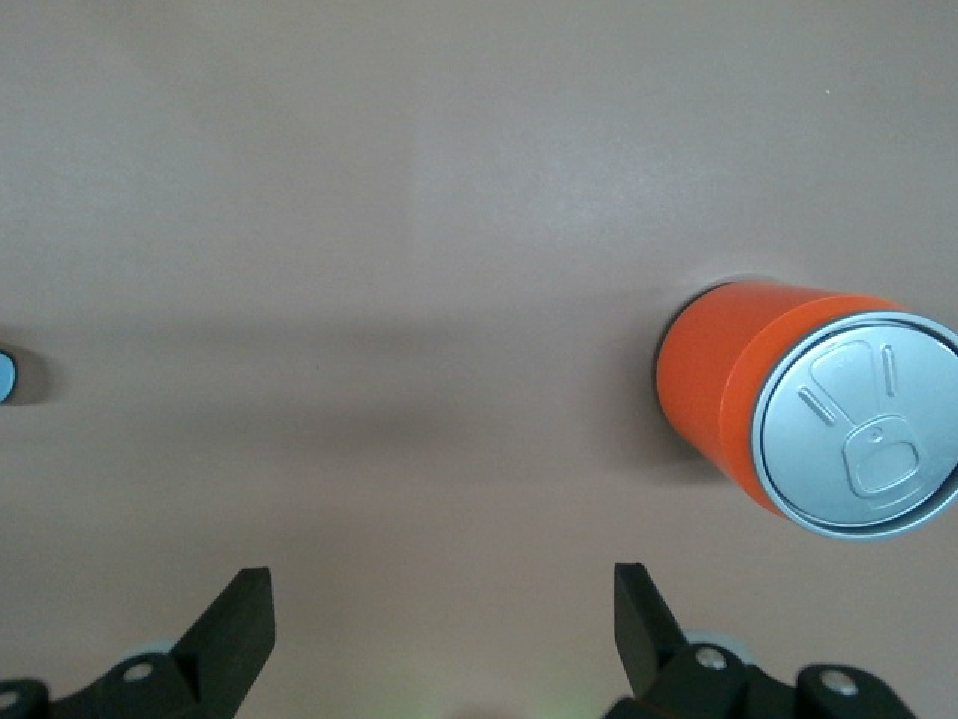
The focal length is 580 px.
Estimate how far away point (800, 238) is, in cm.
57.0
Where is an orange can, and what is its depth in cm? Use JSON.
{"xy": [816, 396], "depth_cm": 39.5}
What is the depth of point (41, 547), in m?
0.647
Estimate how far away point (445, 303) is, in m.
0.587
